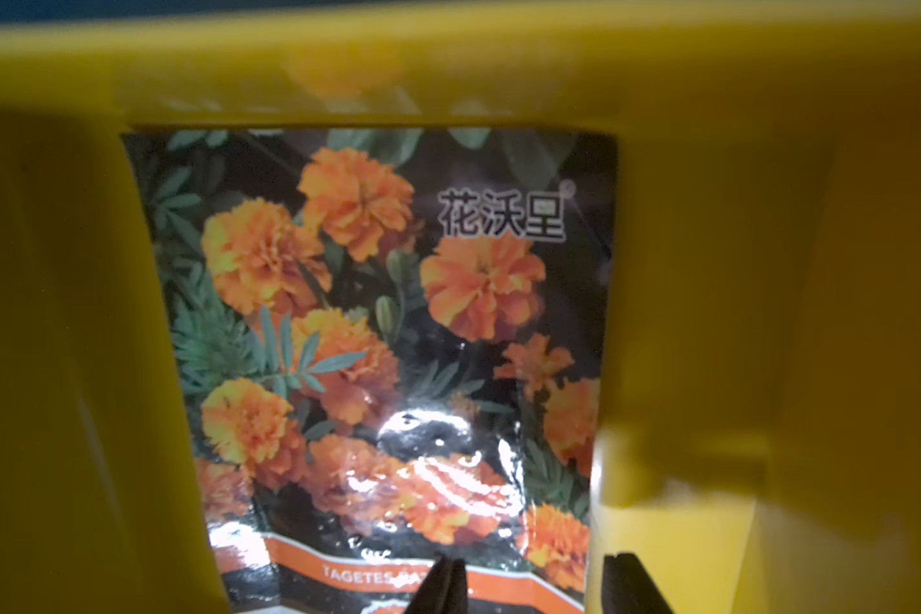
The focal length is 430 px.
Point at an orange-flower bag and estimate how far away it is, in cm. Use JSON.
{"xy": [382, 270], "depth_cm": 10.1}
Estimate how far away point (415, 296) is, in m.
0.10
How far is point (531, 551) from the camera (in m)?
0.12
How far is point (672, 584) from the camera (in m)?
0.12
